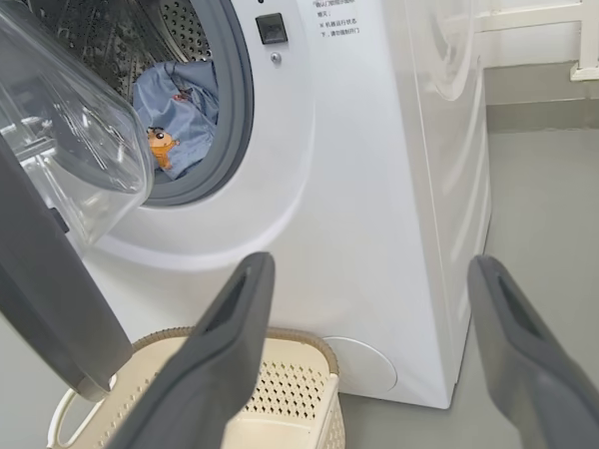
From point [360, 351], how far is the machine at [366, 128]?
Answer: approx 27.3 centimeters
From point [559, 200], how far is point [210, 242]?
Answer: approx 62.3 centimeters
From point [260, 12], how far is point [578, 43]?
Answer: approx 96.5 centimeters
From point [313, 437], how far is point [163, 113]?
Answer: approx 34.8 centimeters
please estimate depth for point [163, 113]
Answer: It's about 52.4 centimeters away.
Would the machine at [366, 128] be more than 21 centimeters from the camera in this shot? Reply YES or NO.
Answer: YES
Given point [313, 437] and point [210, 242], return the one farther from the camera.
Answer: Point [210, 242] is the more distant one.
